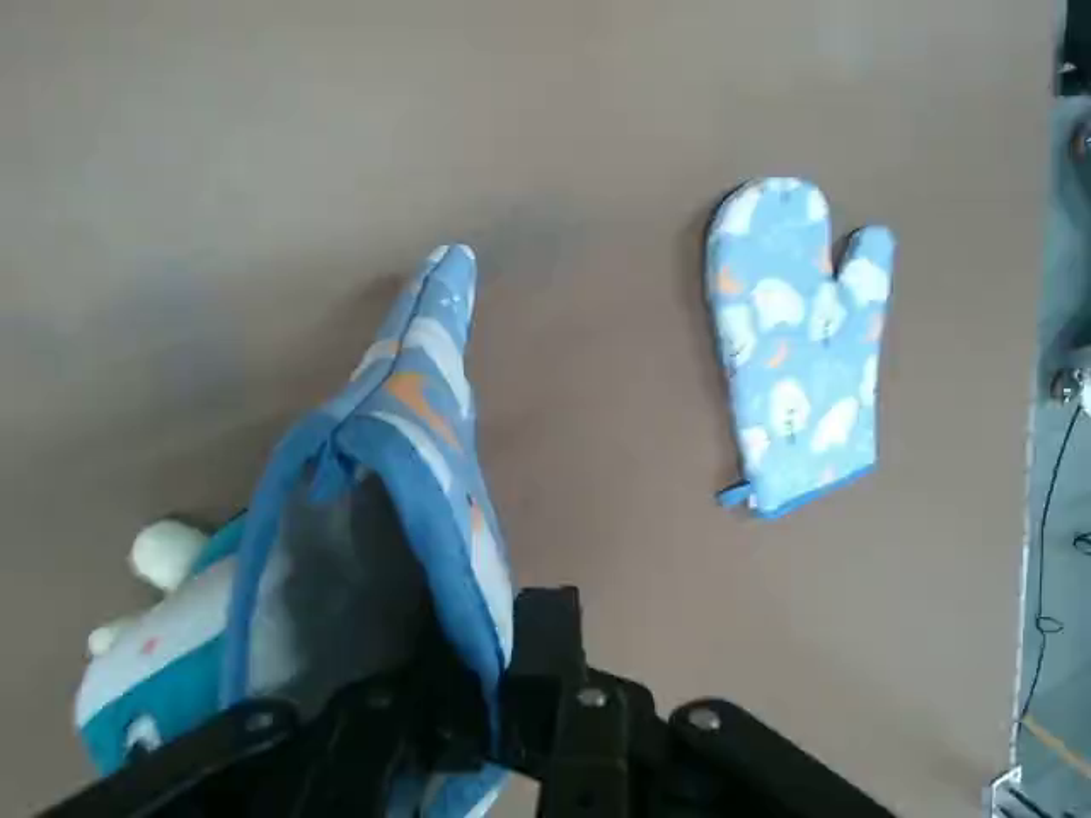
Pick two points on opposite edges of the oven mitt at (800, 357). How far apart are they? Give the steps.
True span ≈ 25.5 cm
Edges: (800, 181), (800, 505)
Apparent span = 505 - 181 = 324 px
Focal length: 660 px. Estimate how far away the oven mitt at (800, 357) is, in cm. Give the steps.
Depth = focal length * true span / apparent span = 660 * 25.5 / 324 = 51.9 cm
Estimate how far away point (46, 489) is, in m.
0.354
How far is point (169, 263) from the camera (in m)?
0.349
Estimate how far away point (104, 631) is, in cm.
30.9
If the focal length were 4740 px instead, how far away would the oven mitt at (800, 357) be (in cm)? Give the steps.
Depth = focal length * true span / apparent span = 4740 * 25.5 / 324 = 373.1 cm
